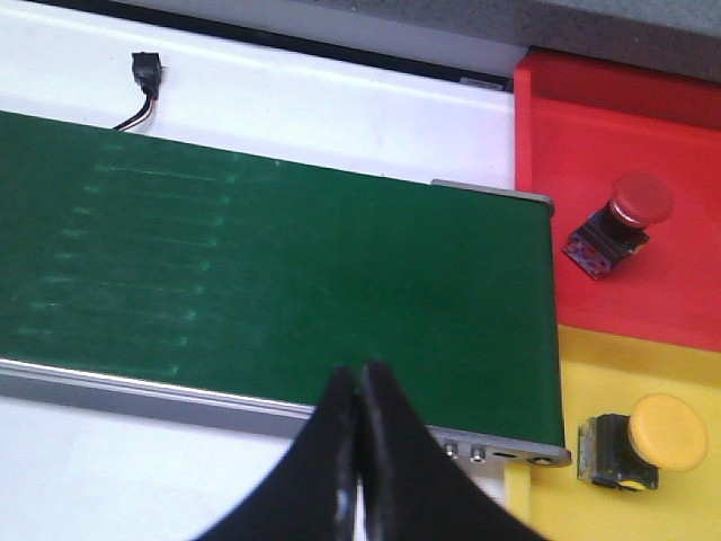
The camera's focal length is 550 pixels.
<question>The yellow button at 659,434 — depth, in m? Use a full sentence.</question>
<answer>The estimated depth of the yellow button at 659,434 from the camera is 0.274 m.</answer>
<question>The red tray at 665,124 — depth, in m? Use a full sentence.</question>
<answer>The estimated depth of the red tray at 665,124 from the camera is 0.493 m.</answer>
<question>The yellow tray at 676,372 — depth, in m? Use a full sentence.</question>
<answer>The estimated depth of the yellow tray at 676,372 from the camera is 0.365 m.</answer>
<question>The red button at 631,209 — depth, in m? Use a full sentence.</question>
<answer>The estimated depth of the red button at 631,209 from the camera is 0.346 m.</answer>
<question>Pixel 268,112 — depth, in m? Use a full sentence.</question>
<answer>The estimated depth of pixel 268,112 from the camera is 0.453 m.</answer>
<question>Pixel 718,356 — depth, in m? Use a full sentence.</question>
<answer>The estimated depth of pixel 718,356 from the camera is 0.350 m.</answer>
